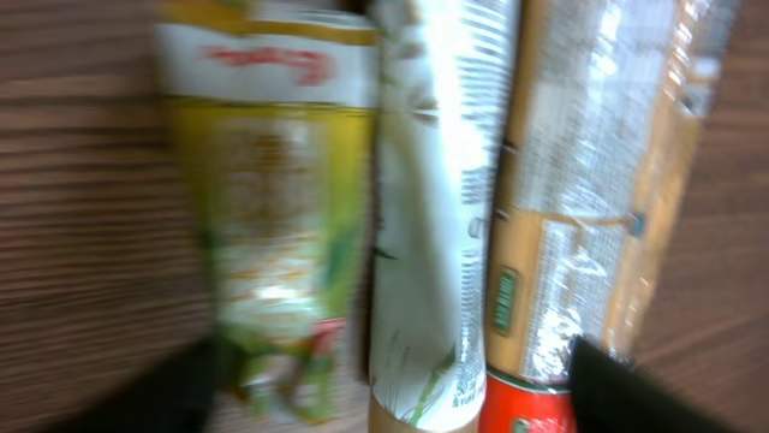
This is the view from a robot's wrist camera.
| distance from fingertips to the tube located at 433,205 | 46 mm |
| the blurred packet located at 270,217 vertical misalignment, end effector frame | up by 26 mm |
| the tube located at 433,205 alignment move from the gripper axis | right by 15 mm, up by 24 mm |
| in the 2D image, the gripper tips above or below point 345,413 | above |
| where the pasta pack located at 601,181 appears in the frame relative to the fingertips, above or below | above |
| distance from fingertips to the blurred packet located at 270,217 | 46 mm |
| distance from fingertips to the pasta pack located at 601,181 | 104 mm |
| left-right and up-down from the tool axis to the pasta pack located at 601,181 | right by 80 mm, up by 21 mm |
